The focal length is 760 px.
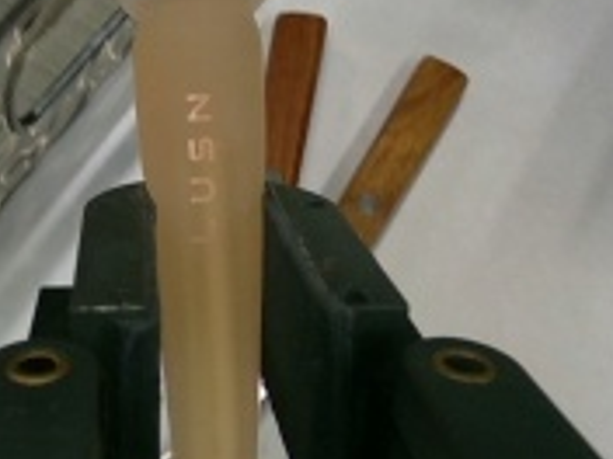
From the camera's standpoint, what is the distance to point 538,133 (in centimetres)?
26.0

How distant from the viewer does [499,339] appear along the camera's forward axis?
0.229 m

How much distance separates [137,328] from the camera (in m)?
0.070

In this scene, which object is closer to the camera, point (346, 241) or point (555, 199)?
point (346, 241)

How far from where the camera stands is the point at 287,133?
22.0 centimetres

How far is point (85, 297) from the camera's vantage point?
71mm

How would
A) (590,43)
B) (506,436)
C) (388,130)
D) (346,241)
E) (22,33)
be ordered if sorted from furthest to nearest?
(590,43) → (388,130) → (22,33) → (346,241) → (506,436)

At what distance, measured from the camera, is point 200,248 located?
0.082 metres

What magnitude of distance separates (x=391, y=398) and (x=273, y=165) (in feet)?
0.475

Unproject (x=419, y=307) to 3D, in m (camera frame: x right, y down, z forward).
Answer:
(0.030, 0.022, 0.225)

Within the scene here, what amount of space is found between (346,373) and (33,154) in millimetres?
145

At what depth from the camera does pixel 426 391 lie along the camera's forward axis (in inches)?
2.73

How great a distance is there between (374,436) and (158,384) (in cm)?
2.2

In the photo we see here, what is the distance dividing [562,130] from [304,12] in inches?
3.57

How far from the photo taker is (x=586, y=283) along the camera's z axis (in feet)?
0.800

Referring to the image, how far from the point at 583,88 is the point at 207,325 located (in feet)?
0.728

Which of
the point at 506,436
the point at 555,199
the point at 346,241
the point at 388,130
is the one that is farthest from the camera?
the point at 555,199

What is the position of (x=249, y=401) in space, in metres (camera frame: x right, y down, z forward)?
(-0.007, 0.019, 0.086)

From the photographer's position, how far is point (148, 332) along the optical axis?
7.1 centimetres

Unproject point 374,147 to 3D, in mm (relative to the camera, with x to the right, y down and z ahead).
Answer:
(19, -24, 230)

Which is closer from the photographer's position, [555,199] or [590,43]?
[555,199]

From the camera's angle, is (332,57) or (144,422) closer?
(144,422)

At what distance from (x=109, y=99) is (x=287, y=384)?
0.521 feet
